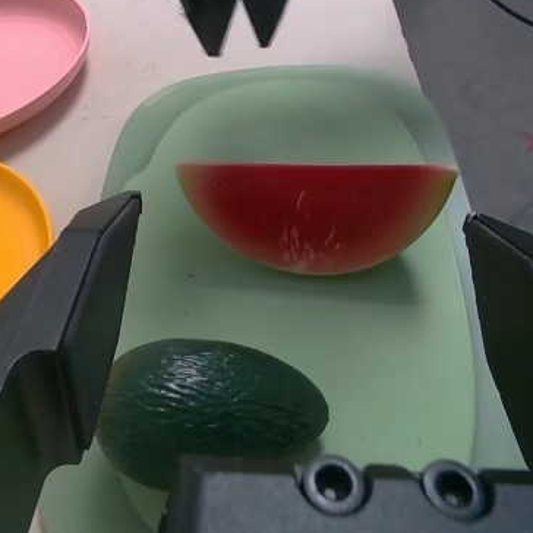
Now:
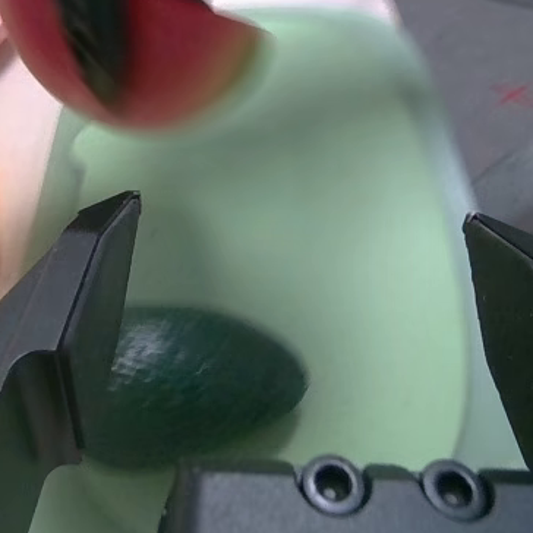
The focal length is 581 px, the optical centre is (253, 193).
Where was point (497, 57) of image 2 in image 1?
[524, 105]
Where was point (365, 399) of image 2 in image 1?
[383, 433]
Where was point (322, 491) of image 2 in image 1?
on the gripper
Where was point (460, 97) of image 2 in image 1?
[487, 143]
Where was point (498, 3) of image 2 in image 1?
[526, 52]
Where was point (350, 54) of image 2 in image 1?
[376, 112]
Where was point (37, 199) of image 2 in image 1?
hidden
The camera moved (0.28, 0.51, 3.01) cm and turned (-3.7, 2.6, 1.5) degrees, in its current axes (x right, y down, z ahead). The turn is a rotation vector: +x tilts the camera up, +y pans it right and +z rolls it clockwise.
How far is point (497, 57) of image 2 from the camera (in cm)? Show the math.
In image 1: (524, 105)
Lens distortion: small
Corrected for the turn = (524, 105) rotated by (3.7, -2.6, -1.5) degrees = (493, 62)
Shift in y = 62 − 57 = 5 px, too small to triangulate
Depth ≈ 146.2 cm
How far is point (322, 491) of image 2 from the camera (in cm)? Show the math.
In image 1: it moves with the camera, so can't triangulate
Depth ≈ 6.0 cm
